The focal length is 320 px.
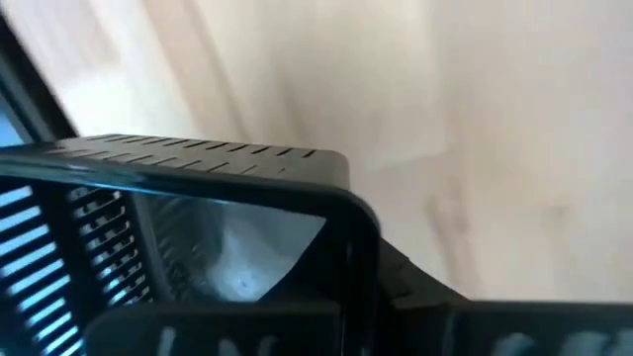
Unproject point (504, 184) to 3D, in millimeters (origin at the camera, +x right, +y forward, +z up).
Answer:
(90, 149, -2)

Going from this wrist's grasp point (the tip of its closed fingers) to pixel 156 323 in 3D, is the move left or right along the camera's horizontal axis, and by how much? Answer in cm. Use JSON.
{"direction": "left", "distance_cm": 2.7}

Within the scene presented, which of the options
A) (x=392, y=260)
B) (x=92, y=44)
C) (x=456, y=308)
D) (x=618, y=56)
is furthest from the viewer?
(x=92, y=44)

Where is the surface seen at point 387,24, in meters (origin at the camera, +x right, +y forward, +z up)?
(0.030, 0.128, 0.062)

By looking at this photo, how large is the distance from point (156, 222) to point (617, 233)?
0.763ft

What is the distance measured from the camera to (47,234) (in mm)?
136

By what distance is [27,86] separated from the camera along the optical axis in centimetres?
15.9

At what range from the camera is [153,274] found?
0.182m

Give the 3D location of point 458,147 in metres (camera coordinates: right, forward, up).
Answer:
(0.066, 0.145, 0.014)

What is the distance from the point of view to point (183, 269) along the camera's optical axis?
7.28 inches

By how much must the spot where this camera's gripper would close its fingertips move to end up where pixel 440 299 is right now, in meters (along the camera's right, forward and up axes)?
(0.012, -0.053, -0.003)

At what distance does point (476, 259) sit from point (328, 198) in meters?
0.139

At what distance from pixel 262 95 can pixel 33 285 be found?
4.95 inches

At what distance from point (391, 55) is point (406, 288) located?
103mm

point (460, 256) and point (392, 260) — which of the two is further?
point (460, 256)

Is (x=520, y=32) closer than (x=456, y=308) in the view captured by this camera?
No

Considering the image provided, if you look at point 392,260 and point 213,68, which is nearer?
point 392,260

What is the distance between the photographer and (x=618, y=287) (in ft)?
0.535

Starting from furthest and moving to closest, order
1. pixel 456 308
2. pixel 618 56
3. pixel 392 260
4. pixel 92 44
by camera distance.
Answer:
pixel 92 44
pixel 618 56
pixel 392 260
pixel 456 308

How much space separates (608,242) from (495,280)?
0.178 ft

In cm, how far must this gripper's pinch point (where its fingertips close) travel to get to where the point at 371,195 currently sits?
5.6

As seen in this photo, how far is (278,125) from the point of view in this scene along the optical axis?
0.496 feet

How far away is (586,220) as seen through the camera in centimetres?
15.1

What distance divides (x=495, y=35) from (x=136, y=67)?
15.7 cm

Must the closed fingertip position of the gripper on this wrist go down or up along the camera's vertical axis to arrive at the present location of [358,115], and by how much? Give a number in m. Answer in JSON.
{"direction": "up", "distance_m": 0.047}

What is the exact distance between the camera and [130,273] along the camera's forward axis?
171 millimetres

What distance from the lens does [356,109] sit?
144 millimetres
